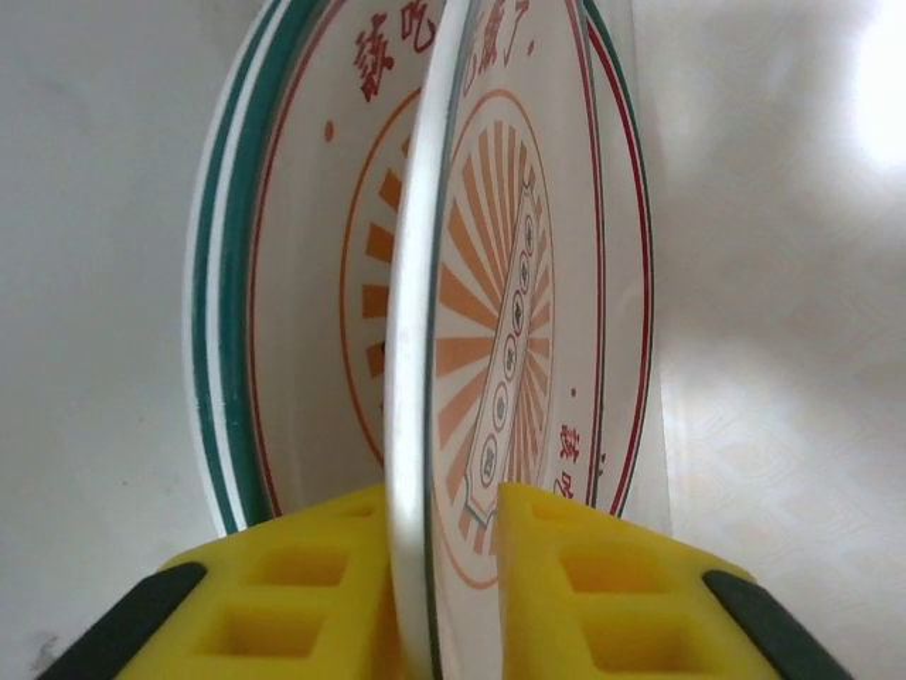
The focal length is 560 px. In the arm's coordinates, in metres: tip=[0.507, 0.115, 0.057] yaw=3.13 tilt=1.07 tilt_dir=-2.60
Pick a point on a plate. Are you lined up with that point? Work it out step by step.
Plate: pixel (309, 180)
Spot straight below the gripper: (328, 480)
Error right in the picture ≈ -0.007 m
Error up in the picture ≈ 0.059 m
Picture right, in the arm's axes = (cos(yaw), sin(yaw)) = (cos(3.13), sin(3.13)) = (-1.000, 0.012)
Picture up, in the arm's axes = (-sin(yaw), cos(yaw)) = (-0.012, -1.000)
Move = error right * picture right + error up * picture up = -0.007 * (-1.000, 0.012) + 0.059 * (-0.012, -1.000) = (0.006, -0.059) m
Target = tip + move = (0.507, 0.115) + (0.006, -0.059) = (0.513, 0.056) m
Distance to move = sqrt(0.006^2 + (-0.059)^2) = 0.059 m
Lined up (within 0.02 m)? 0.059 >= 0.02, so no
